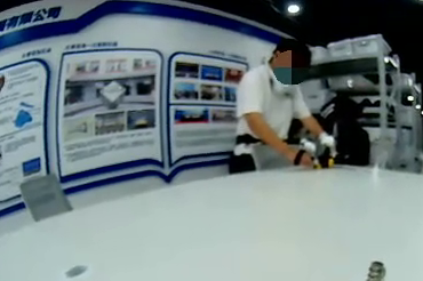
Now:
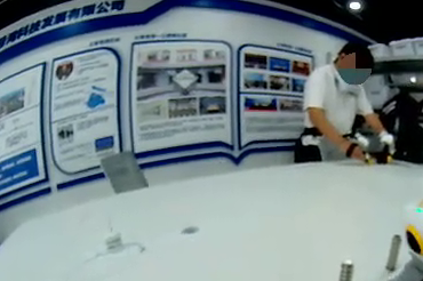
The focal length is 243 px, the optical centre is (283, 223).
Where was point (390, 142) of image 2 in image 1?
[331, 144]
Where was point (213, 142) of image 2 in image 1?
[142, 159]
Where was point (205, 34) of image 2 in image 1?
[136, 43]
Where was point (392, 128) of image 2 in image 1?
[331, 132]
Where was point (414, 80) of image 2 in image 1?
[352, 84]
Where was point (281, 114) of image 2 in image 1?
[213, 126]
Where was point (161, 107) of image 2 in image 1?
[88, 124]
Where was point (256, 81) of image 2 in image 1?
[187, 91]
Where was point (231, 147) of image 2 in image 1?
[161, 165]
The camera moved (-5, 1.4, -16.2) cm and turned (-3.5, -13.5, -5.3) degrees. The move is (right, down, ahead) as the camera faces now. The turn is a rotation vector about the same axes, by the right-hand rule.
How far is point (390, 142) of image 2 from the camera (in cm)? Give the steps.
Same point in image 1: (331, 144)
Lens distortion: too large to triangulate
Depth ~ 136.0 cm
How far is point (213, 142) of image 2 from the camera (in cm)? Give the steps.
Same point in image 1: (142, 159)
Lens distortion: too large to triangulate
Depth ~ 211.7 cm
